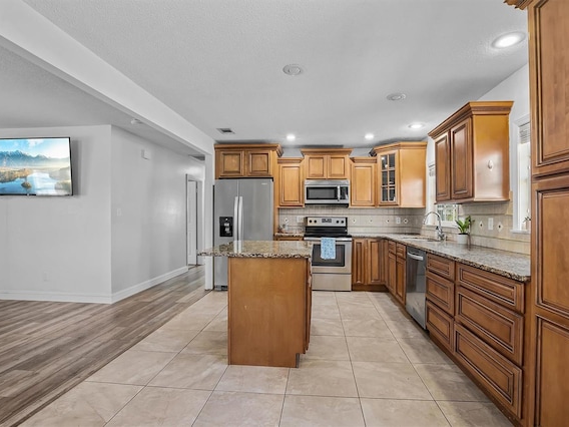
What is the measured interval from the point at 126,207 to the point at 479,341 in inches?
178

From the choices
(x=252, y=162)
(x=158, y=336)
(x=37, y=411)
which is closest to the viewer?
(x=37, y=411)

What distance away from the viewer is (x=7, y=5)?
1708 millimetres

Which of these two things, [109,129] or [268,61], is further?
[109,129]

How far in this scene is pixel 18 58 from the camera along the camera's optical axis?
2.35 m

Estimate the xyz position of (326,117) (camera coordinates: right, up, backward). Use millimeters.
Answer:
(550, 1255, -3763)

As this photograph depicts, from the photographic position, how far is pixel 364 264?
467cm

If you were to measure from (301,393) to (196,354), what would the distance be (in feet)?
3.51

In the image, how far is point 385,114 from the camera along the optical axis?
143 inches

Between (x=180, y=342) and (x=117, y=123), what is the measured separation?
2970 millimetres

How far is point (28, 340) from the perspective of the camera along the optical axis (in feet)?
9.47

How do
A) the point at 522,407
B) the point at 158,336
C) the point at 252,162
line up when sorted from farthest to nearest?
the point at 252,162 → the point at 158,336 → the point at 522,407

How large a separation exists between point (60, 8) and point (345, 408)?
308 cm

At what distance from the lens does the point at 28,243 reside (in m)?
4.23

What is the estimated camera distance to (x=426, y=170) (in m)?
4.62

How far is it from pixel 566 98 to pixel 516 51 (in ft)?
4.39

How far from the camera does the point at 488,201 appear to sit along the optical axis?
8.98 ft

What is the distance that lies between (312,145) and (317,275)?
2319 millimetres

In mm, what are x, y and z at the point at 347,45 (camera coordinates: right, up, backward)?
(475, 1265, -2159)

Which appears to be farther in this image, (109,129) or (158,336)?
(109,129)

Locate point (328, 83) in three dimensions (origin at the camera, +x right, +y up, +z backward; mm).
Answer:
(426, 1258, -2782)

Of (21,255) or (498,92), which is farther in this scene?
(21,255)

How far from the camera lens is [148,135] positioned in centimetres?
452
